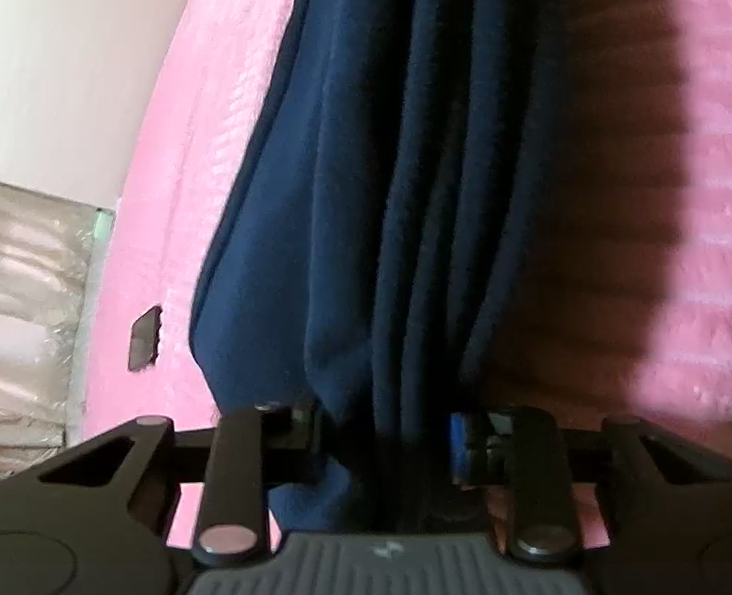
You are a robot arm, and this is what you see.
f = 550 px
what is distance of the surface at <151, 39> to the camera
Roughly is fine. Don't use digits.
one thousand two hundred thirty-six millimetres
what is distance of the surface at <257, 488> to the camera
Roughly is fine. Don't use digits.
seventy-seven millimetres
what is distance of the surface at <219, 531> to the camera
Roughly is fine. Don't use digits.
sixty-five millimetres
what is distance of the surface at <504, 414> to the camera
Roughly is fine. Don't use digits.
one hundred millimetres
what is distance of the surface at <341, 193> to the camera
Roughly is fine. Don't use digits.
one hundred nine millimetres
